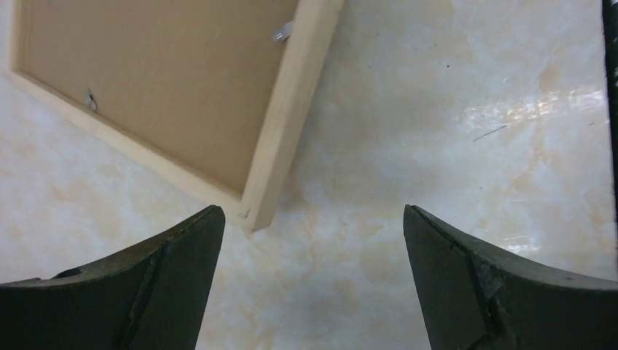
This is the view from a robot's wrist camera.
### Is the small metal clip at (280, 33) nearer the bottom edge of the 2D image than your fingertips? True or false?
False

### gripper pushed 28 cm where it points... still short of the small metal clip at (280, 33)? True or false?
False

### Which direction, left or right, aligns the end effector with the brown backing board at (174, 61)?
Left

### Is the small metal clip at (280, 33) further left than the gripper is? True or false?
True

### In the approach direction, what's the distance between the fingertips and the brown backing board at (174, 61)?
15.1 cm

